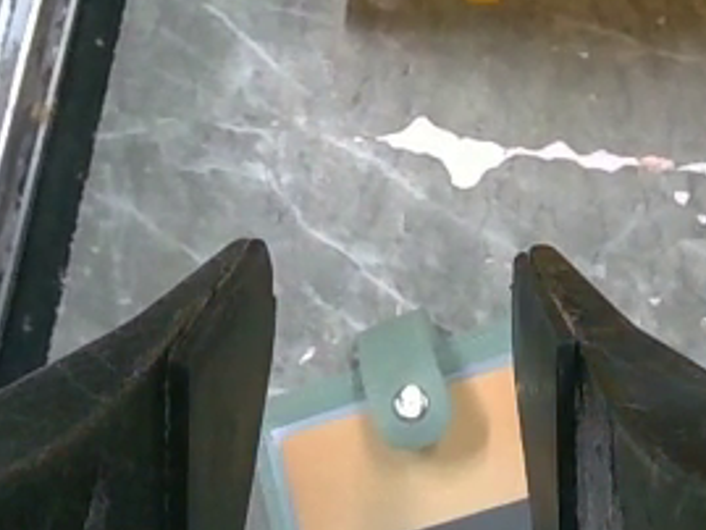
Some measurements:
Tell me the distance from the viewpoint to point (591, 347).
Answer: approximately 10.3 centimeters
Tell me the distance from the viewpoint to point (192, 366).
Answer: approximately 10.6 centimeters
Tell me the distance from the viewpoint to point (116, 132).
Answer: approximately 35.4 centimeters
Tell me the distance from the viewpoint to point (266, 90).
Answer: approximately 33.7 centimeters
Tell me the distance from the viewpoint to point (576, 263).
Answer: approximately 29.9 centimeters
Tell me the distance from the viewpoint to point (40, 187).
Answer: approximately 36.8 centimeters
